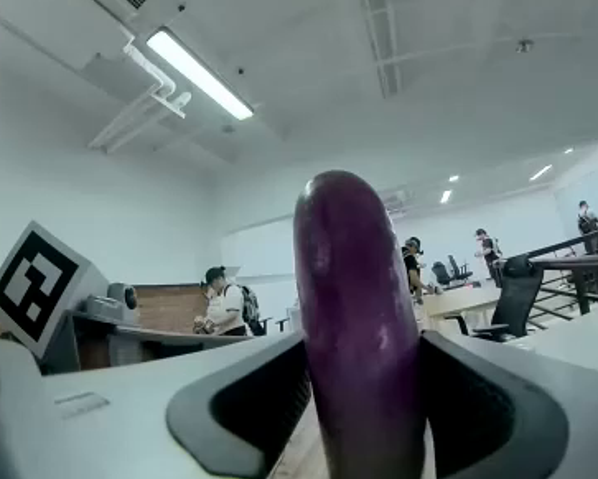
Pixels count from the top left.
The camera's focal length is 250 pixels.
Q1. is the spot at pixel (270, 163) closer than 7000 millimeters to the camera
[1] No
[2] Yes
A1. [2]

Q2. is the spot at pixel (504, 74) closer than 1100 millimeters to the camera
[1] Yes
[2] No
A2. [2]

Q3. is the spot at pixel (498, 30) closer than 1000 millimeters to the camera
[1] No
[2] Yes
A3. [1]

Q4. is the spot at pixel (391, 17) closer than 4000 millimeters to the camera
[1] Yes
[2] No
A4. [1]

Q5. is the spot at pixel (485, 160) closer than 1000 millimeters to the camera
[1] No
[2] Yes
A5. [1]

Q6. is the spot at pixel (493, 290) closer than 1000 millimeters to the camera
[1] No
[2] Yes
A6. [1]

